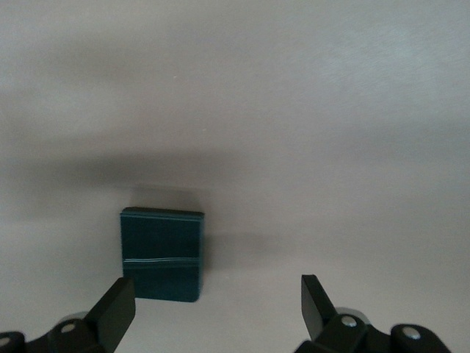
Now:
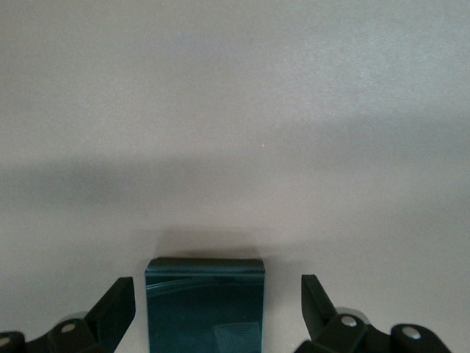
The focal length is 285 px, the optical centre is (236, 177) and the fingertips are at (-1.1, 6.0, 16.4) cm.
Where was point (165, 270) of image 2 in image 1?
[134, 213]
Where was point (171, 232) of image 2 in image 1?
[140, 188]
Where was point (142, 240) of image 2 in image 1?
[120, 193]
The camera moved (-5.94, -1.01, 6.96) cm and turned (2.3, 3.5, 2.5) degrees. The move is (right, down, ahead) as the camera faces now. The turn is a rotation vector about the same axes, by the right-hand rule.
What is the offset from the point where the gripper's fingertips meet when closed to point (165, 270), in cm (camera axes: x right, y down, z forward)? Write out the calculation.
Same point in image 1: (134, 213)
Lens distortion: small
Corrected for the turn = (134, 213) rotated by (-2.3, -3.5, -2.5) degrees = (115, 231)
Shift in x = 115 − 165 = -50 px
Pixels from centre = 115 − 236 = -121 px
Depth = (focal length × move right − pixels from centre × move ahead) ÷ shift = (285 × (-5.94) − (-121) × 6.96) ÷ (-50) = (-1692.9 − (-842.16)) ÷ (-50) = -850.74 ÷ (-50) = 17.0 cm
Right of the camera = (x − centre x) × depth ÷ focal length = (165 − 236) × 17.0 ÷ 285 = -4.2 cm
Down from the camera = (y − centre y) × depth ÷ focal length = (270 − 177) × 17.0 ÷ 285 = 5.5 cm
Offset = (right, down, depth) − fingertips = (-4.2, 5.5, 17.0) − (-1.1, 6.0, 16.4) = (-3.1, -0.5, 0.6) cm
Between the fingers? maybe
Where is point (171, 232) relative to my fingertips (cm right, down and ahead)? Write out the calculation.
Same point in image 1: (140, 188)
Lens distortion: small
Corrected for the turn = (140, 188) rotated by (-2.3, -3.5, -2.5) degrees = (121, 205)
Shift in x = 121 − 171 = -50 px
Pixels from centre = 121 − 236 = -115 px
Depth = (focal length × move right − pixels from centre × move ahead) ÷ shift = (285 × (-5.94) − (-115) × 6.96) ÷ (-50) = (-1692.9 − (-800.4)) ÷ (-50) = -892.5 ÷ (-50) = 17.9 cm
Right of the camera = (x − centre x) × depth ÷ focal length = (171 − 236) × 17.9 ÷ 285 = -4.1 cm
Down from the camera = (y − centre y) × depth ÷ focal length = (232 − 177) × 17.9 ÷ 285 = 3.5 cm
Offset = (right, down, depth) − fingertips = (-4.1, 3.5, 17.9) − (-1.1, 6.0, 16.4) = (-3.0, -2.5, 1.5) cm
Between the fingers? no
